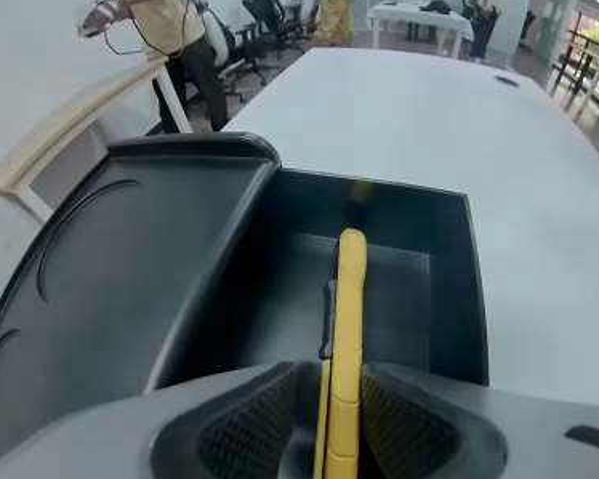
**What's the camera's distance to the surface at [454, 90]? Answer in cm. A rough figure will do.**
33 cm

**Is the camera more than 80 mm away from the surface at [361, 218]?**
Yes

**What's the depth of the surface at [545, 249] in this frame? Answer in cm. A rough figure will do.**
15 cm

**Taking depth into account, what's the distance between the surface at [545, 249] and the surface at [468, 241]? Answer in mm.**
147 mm

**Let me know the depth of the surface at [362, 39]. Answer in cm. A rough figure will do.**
353 cm

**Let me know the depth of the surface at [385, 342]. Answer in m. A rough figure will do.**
0.12 m

